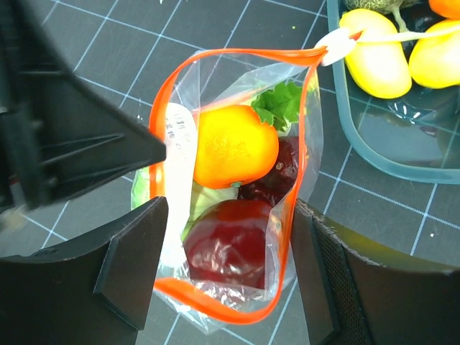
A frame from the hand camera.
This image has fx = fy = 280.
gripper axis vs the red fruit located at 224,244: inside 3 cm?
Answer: no
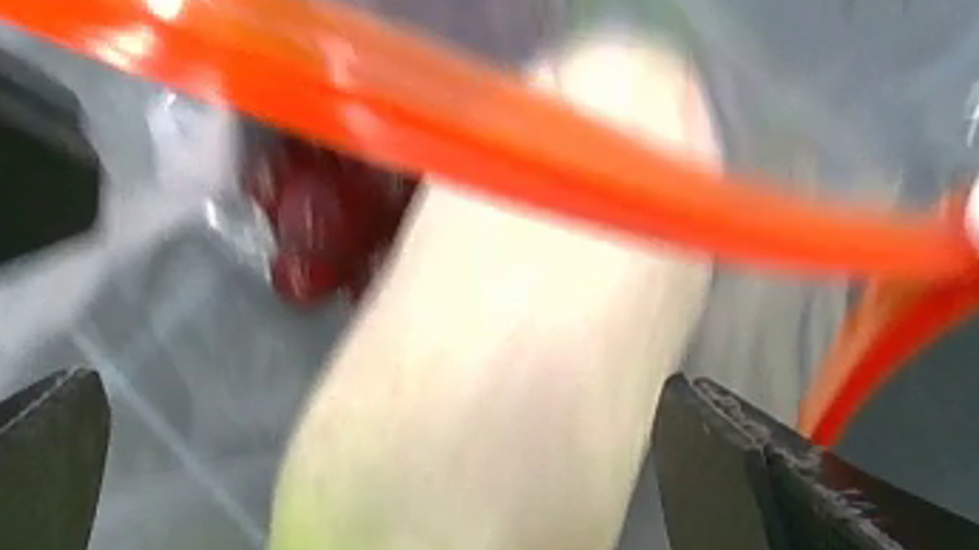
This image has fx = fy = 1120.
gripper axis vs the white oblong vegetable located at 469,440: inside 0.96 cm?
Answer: no
